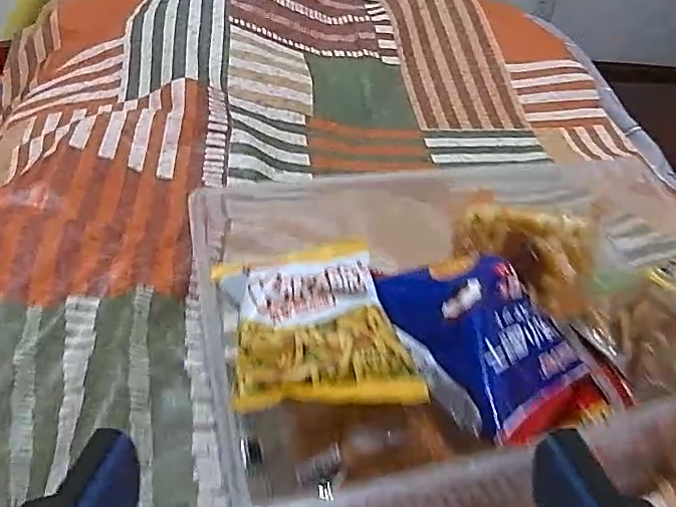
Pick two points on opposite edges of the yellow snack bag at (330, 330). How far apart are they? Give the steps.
Real span ≈ 5.7 cm
Endpoints: (237, 346), (390, 321)
Span in the image = √((390 - 237)² + (346 - 321)²) = 155 px
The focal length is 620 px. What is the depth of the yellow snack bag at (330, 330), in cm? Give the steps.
Depth = focal length × real span / span in the image = 620 × 5.7 / 155 = 22.8 cm
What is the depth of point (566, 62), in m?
0.65
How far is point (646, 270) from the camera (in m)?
0.25
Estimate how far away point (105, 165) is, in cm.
41.6
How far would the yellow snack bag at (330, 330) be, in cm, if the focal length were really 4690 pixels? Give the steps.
Depth = focal length × real span / span in the image = 4690 × 5.7 / 155 = 172.5 cm
